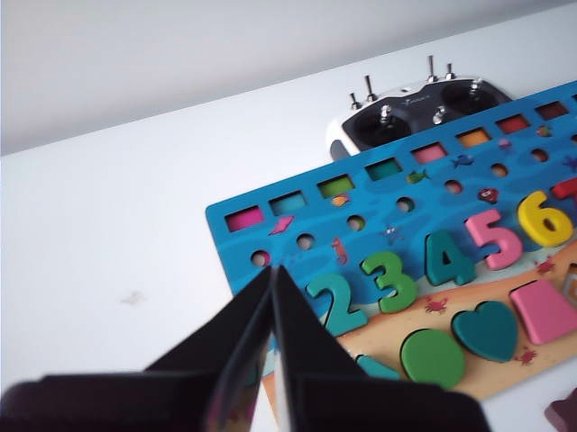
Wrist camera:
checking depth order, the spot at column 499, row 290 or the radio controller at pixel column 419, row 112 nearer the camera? The spot at column 499, row 290
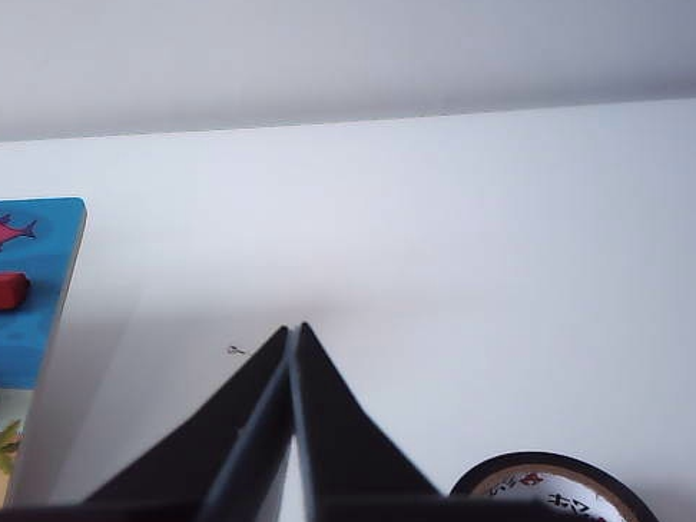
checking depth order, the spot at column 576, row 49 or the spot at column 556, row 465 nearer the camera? The spot at column 556, row 465
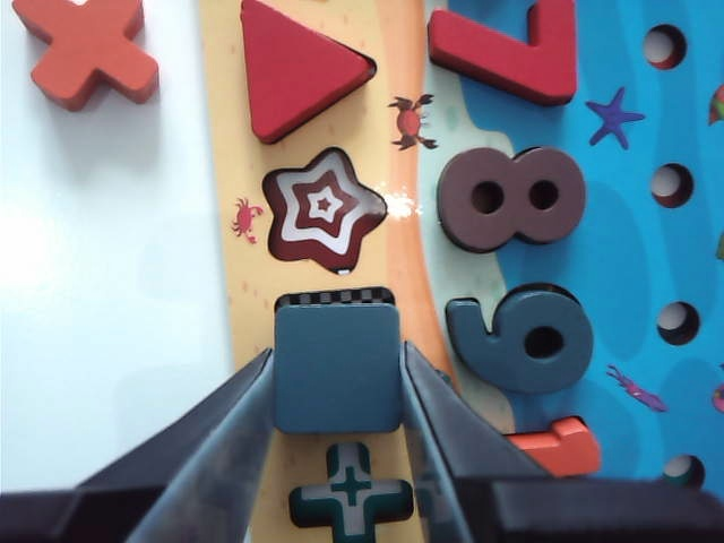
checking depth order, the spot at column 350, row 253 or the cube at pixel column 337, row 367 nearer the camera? The cube at pixel column 337, row 367
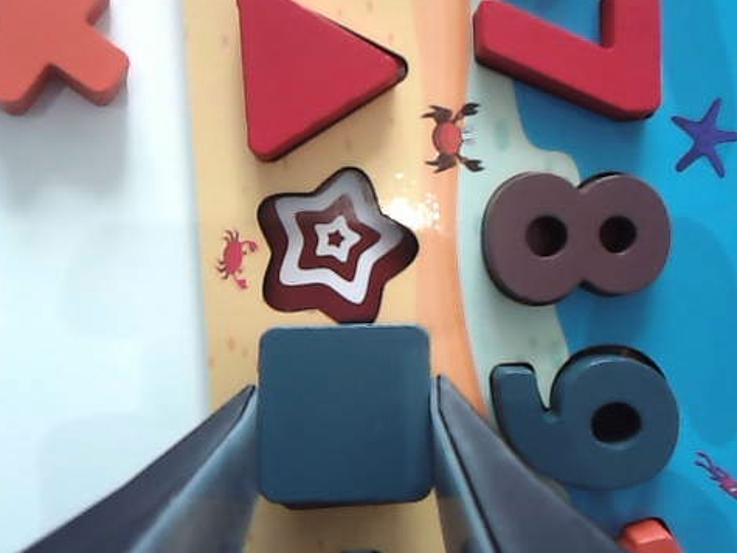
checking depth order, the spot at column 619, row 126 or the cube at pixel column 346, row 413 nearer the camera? The cube at pixel column 346, row 413
